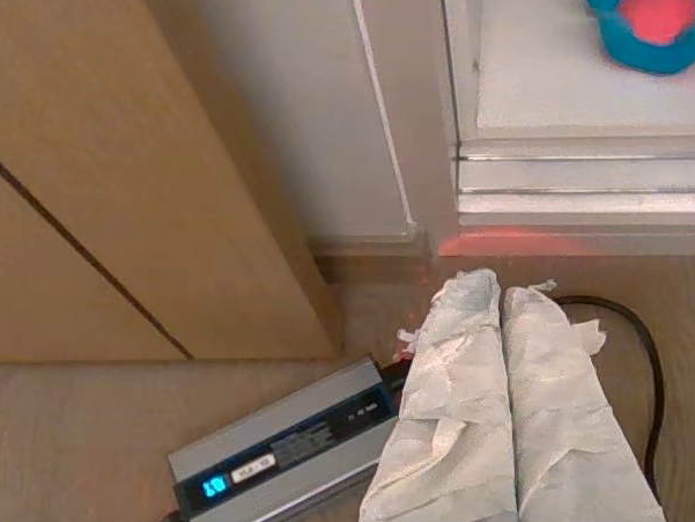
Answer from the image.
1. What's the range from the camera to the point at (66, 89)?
46.0 centimeters.
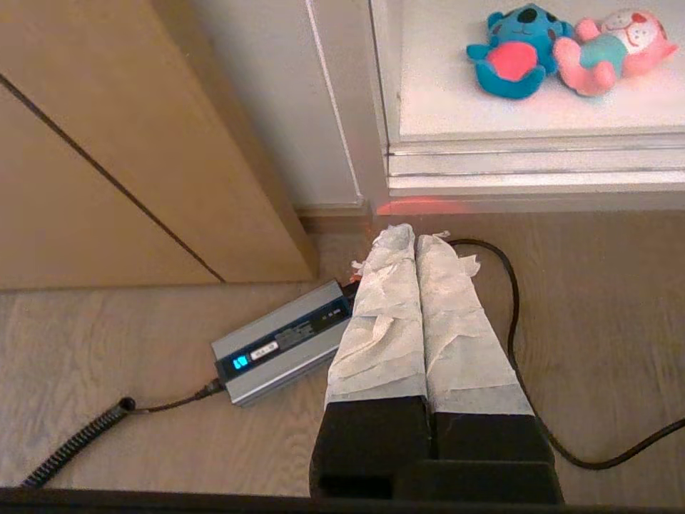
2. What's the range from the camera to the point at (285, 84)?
55.1 centimeters.
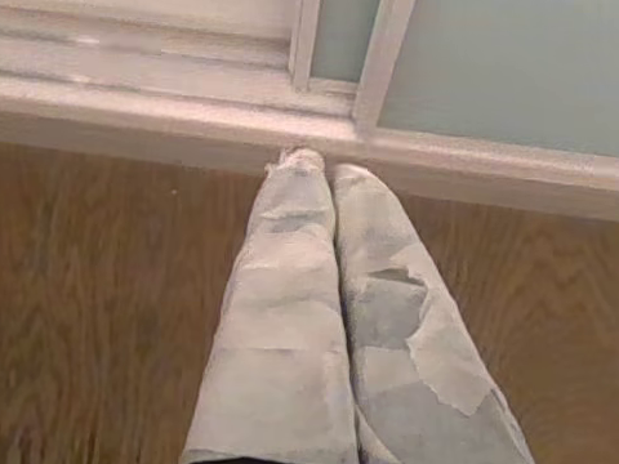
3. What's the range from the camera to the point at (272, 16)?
76.4 centimeters.
